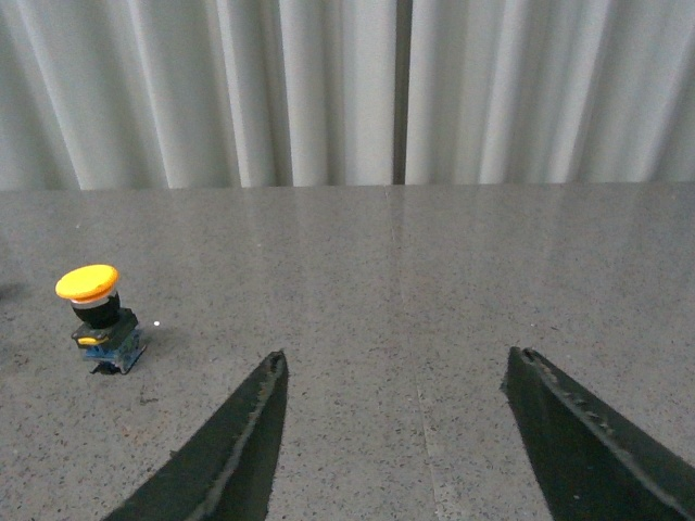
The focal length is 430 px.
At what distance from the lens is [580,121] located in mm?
640

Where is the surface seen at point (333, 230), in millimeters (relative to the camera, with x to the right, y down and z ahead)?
(-17, -43, 533)

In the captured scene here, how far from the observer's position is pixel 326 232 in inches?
20.87

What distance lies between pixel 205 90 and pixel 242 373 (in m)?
0.496

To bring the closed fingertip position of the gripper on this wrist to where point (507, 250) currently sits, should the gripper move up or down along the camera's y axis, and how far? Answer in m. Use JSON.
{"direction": "up", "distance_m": 0.040}

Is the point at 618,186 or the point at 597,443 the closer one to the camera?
the point at 597,443

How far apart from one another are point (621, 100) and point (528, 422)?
2.374 ft

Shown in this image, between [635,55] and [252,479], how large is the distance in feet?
2.508

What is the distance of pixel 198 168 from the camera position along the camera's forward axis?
692 mm

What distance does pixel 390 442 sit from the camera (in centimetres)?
27.0

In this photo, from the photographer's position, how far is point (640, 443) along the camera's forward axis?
6.8 cm

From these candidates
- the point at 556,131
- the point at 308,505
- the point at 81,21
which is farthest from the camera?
the point at 556,131

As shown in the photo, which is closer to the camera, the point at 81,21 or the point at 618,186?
the point at 81,21

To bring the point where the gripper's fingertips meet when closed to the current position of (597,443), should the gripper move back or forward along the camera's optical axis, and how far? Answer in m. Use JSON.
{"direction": "back", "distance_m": 0.030}

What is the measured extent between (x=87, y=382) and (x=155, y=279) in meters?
0.141

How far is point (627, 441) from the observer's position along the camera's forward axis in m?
0.069

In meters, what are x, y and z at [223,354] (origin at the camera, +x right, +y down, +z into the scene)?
(-0.098, 0.070, 0.340)

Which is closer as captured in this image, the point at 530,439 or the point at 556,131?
the point at 530,439

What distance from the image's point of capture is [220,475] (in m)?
0.065

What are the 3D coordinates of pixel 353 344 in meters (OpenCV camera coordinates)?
(0.004, 0.064, 0.349)

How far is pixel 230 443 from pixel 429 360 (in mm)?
279

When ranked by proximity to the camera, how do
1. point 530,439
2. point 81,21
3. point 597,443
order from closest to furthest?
point 597,443 → point 530,439 → point 81,21

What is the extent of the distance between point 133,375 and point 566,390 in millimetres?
319

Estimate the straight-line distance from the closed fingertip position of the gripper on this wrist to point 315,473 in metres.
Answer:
0.184

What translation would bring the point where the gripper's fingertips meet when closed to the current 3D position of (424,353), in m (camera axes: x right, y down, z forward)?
(0.052, 0.047, 0.240)

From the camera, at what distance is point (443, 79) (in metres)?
0.619

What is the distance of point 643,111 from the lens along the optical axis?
64.7cm
